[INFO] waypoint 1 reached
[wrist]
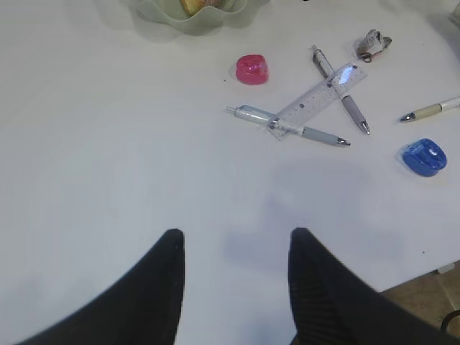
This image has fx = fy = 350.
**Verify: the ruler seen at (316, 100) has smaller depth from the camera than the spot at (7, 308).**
no

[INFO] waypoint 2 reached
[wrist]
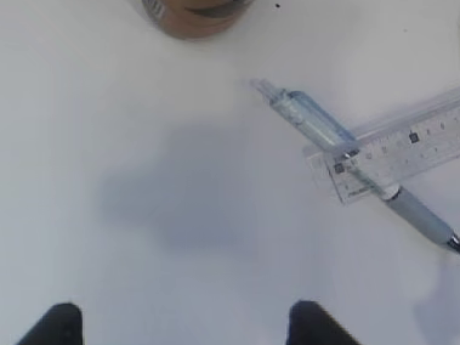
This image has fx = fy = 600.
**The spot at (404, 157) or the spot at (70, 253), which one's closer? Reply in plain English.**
The spot at (70, 253), I think.

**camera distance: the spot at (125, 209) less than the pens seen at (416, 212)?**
yes

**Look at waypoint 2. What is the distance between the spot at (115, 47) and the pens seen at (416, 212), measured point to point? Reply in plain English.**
I get 184 mm.

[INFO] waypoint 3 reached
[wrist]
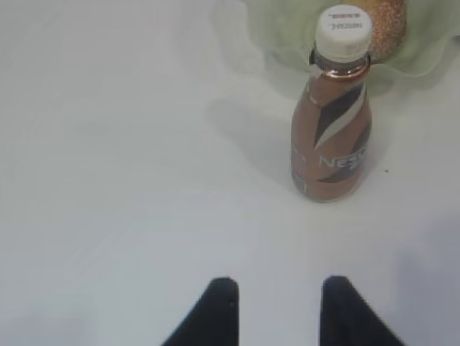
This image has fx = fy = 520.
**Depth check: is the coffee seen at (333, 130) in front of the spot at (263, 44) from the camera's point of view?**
yes

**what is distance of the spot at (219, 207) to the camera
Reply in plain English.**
About 430 mm from the camera.

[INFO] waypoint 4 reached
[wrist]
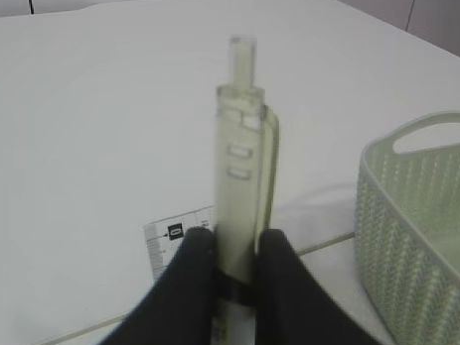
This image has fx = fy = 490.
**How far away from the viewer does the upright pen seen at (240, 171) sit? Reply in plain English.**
Maybe 108 mm.

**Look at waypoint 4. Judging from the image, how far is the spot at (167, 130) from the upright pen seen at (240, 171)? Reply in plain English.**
approx 372 mm

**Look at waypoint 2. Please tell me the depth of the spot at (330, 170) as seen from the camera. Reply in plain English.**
The spot at (330, 170) sits about 327 mm away.

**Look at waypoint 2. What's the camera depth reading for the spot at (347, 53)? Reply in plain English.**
The camera is 351 mm from the spot at (347, 53).

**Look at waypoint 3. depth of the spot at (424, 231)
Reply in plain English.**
Roughly 401 mm from the viewpoint.

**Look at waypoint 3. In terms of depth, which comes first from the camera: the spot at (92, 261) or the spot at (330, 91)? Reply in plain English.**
That would be the spot at (330, 91).

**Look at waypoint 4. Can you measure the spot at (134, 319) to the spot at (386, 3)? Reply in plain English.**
I get 1099 mm.

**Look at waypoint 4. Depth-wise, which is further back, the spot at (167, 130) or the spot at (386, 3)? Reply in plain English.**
Farther: the spot at (386, 3)

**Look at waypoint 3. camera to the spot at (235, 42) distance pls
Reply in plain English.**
The camera is 534 mm from the spot at (235, 42).

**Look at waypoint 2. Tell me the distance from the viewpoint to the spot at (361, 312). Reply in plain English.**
That's 325 mm.

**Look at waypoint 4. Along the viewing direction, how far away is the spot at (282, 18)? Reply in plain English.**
Close to 764 mm.

